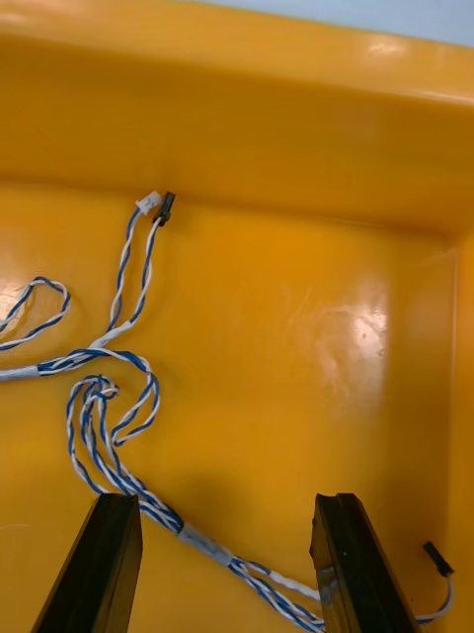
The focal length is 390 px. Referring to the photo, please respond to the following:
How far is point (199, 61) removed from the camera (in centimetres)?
8.4

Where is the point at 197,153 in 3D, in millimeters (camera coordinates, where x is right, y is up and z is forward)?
(-9, 48, 115)

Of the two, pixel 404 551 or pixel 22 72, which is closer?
pixel 22 72

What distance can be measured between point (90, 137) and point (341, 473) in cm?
13.8

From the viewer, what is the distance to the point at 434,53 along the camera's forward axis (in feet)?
0.291

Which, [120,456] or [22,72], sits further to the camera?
[120,456]

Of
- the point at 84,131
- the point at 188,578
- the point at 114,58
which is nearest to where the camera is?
the point at 114,58

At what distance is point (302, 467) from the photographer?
0.139 m

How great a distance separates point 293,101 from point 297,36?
1.3 cm

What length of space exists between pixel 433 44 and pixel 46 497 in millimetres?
169

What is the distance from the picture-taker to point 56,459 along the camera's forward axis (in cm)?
13.1

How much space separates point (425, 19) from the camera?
16.5 centimetres

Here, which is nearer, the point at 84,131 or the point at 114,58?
the point at 114,58

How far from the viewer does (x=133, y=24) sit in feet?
0.270

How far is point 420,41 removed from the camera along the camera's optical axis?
0.088m

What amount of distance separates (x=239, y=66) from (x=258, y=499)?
0.427 feet

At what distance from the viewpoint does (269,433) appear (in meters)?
0.139

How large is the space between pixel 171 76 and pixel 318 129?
39mm

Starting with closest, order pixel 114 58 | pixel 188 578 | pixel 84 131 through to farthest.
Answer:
1. pixel 114 58
2. pixel 84 131
3. pixel 188 578

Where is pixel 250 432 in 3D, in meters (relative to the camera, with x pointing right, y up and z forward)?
(0.008, -0.041, 0.139)

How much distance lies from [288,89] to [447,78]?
0.037 m

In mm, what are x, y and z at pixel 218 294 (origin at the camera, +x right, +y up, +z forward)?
(-4, 8, 143)

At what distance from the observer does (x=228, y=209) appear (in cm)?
14.5
